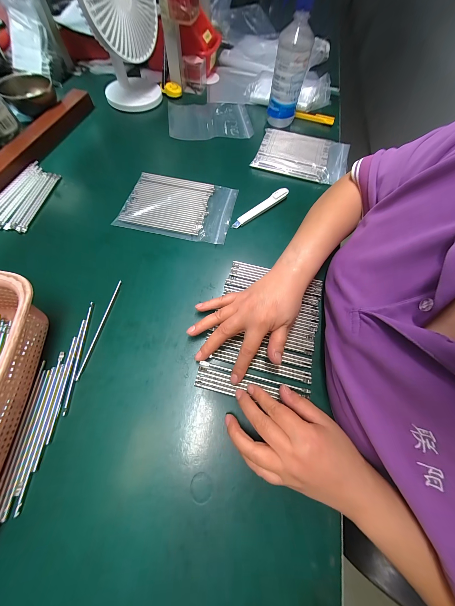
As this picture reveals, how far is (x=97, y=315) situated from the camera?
0.950 ft

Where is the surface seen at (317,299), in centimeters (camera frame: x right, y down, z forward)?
(13.7, -0.6, 30.9)

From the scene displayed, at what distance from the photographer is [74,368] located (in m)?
0.259

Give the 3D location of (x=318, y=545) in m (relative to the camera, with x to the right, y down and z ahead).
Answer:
(0.091, 0.243, 0.203)

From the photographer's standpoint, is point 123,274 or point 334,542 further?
point 123,274

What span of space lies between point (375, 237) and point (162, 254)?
0.305 meters

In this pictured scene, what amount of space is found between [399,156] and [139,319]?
38.8 centimetres

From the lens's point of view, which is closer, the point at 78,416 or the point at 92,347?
the point at 78,416

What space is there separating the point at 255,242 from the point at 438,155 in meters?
0.228

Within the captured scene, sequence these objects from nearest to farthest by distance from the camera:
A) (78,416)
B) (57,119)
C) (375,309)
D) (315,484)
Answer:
(315,484) → (375,309) → (78,416) → (57,119)

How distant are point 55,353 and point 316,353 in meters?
0.346

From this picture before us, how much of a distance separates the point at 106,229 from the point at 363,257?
39.9cm

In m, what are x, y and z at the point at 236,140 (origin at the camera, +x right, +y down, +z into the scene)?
(0.022, -0.386, 0.480)

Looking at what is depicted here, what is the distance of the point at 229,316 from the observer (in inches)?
10.23

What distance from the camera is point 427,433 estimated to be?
0.513 feet

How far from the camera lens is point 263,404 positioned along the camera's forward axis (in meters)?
0.225

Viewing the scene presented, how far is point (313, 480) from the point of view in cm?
18.6

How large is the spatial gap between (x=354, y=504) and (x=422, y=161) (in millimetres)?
348

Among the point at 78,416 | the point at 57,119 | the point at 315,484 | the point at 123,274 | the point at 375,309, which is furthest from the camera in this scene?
the point at 57,119

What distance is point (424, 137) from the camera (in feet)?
0.745

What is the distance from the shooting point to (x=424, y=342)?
163 millimetres

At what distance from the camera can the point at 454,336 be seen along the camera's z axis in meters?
0.165

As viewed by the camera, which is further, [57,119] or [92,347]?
[57,119]
